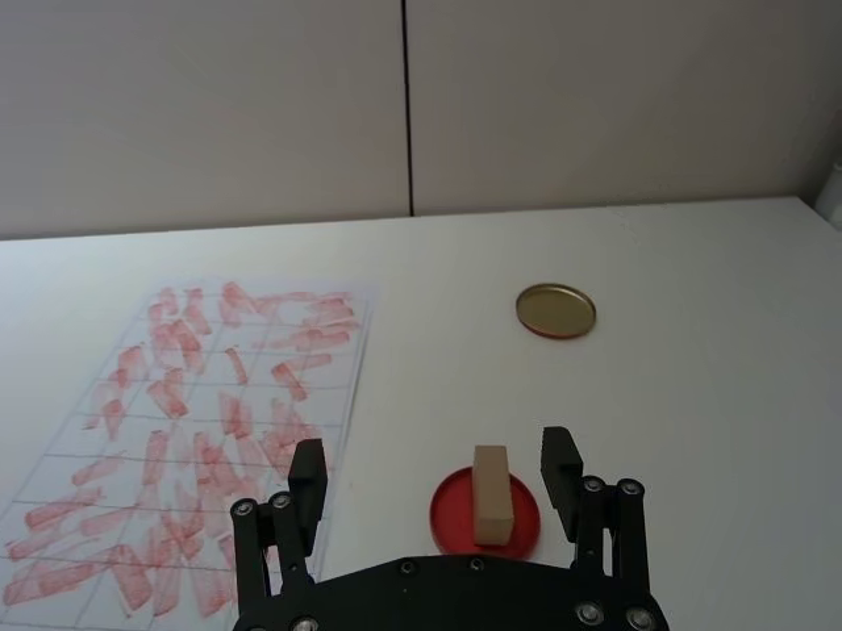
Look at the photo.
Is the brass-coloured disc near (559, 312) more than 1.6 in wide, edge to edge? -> Yes
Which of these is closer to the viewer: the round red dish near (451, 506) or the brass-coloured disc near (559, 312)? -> The round red dish
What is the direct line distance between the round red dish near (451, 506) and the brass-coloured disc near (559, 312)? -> About 19.6 cm
